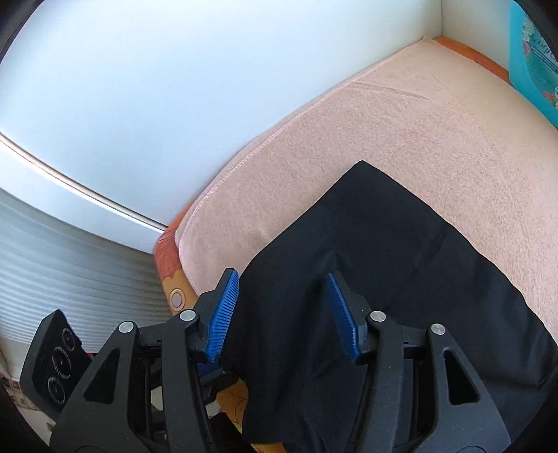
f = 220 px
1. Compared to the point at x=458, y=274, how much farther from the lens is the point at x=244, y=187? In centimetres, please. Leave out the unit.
9.1
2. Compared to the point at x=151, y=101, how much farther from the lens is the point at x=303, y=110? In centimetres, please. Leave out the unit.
8.2
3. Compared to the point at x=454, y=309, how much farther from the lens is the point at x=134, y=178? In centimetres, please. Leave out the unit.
4.0
